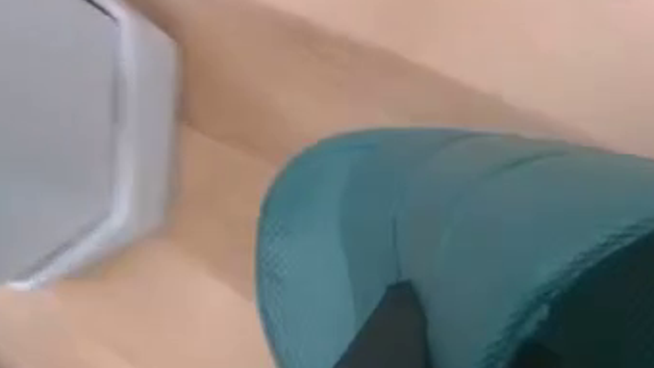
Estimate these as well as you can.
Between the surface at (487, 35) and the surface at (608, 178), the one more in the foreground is the surface at (608, 178).
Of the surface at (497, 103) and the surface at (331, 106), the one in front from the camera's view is the surface at (497, 103).
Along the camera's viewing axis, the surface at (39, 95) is nineteen centimetres out.
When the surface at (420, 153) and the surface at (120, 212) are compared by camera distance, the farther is the surface at (120, 212).
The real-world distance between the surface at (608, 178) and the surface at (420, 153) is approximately five centimetres.
